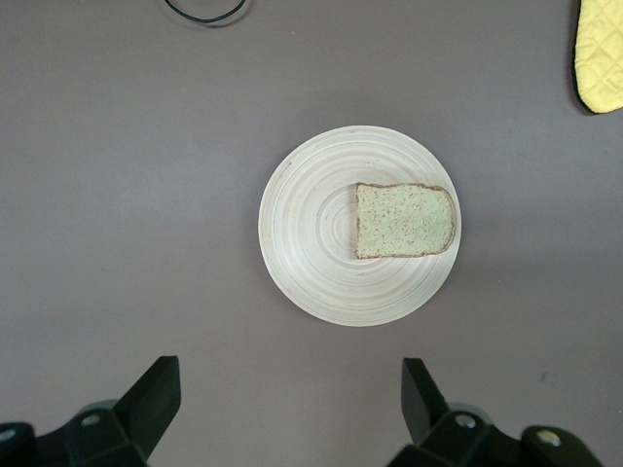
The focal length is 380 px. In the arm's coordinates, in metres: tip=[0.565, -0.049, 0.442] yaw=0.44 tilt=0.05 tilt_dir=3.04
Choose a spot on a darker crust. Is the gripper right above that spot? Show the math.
Darker crust: at (429, 187)
Going straight down, the gripper lands at: (319, 259)
Offset right in the picture ≈ 0.162 m
Offset up in the picture ≈ 0.107 m
Picture right, in the arm's axes = (cos(yaw), sin(yaw)) = (cos(0.44), sin(0.44)) = (0.905, 0.426)
Picture up, in the arm's axes = (-sin(yaw), cos(yaw)) = (-0.426, 0.905)
Move = offset right × picture right + offset up × picture up = 0.162 × (0.905, 0.426) + 0.107 × (-0.426, 0.905) = (0.101, 0.166) m
New position = tip + move = (0.565, -0.049) + (0.101, 0.166) = (0.666, 0.117) m
Length of the move = √(0.101² + 0.166²) = 0.194 m
Lined up (within 0.02 m)? 0.194 ≥ 0.02, so no
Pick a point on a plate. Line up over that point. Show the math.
Plate: at (308, 208)
Going straight down, the gripper lands at: (319, 259)
Offset right in the picture ≈ -0.017 m
Offset up in the picture ≈ 0.080 m
Picture right, in the arm's axes = (cos(yaw), sin(yaw)) = (cos(0.44), sin(0.44)) = (0.905, 0.426)
Picture up, in the arm's axes = (-sin(yaw), cos(yaw)) = (-0.426, 0.905)
Move = offset right × picture right + offset up × picture up = -0.017 × (0.905, 0.426) + 0.080 × (-0.426, 0.905) = (-0.049, 0.065) m
New position = tip + move = (0.565, -0.049) + (-0.049, 0.065) = (0.516, 0.016) m
Length of the move = √((-0.049)² + 0.065²) = 0.081 m
Already lined up (within 0.02 m)? 0.081 ≥ 0.02, so no
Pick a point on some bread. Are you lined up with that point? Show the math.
Bread: at (405, 221)
Going straight down, the gripper lands at: (319, 259)
Offset right in the picture ≈ 0.129 m
Offset up in the picture ≈ 0.059 m
Picture right, in the arm's axes = (cos(yaw), sin(yaw)) = (cos(0.44), sin(0.44)) = (0.905, 0.426)
Picture up, in the arm's axes = (-sin(yaw), cos(yaw)) = (-0.426, 0.905)
Move = offset right × picture right + offset up × picture up = 0.129 × (0.905, 0.426) + 0.059 × (-0.426, 0.905) = (0.092, 0.108) m
New position = tip + move = (0.565, -0.049) + (0.092, 0.108) = (0.657, 0.059) m
Length of the move = √(0.092² + 0.108²) = 0.142 m
Lined up (within 0.02 m)? 0.142 ≥ 0.02, so no
